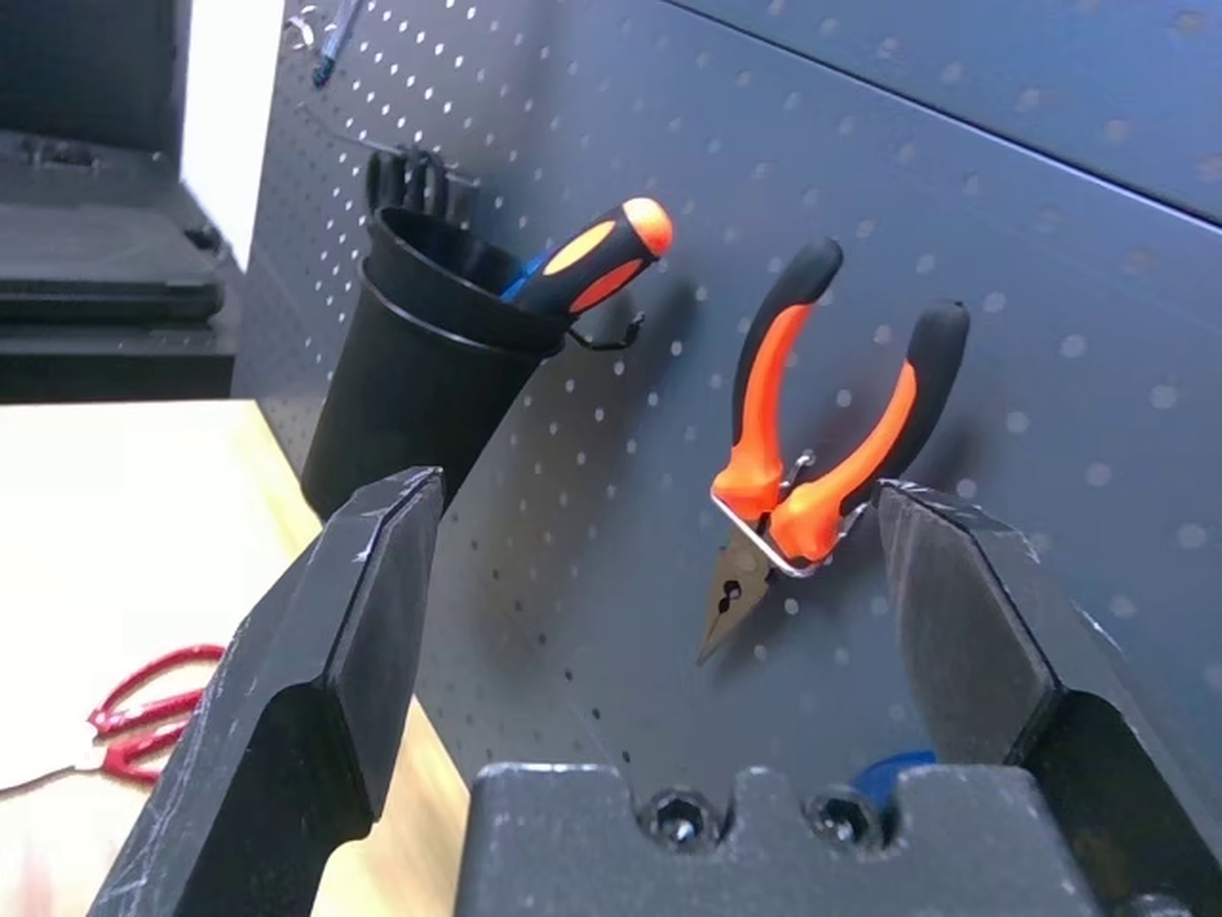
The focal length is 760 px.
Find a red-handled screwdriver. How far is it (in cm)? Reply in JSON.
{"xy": [631, 237], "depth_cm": 26.7}
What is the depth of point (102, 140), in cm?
123.3
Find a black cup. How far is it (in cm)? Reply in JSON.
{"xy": [422, 392], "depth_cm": 27.7}
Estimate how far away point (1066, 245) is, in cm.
20.3
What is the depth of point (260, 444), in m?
0.642
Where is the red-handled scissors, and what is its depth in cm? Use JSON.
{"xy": [86, 749], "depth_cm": 39.1}
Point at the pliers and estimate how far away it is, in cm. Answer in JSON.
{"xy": [791, 524], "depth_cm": 23.5}
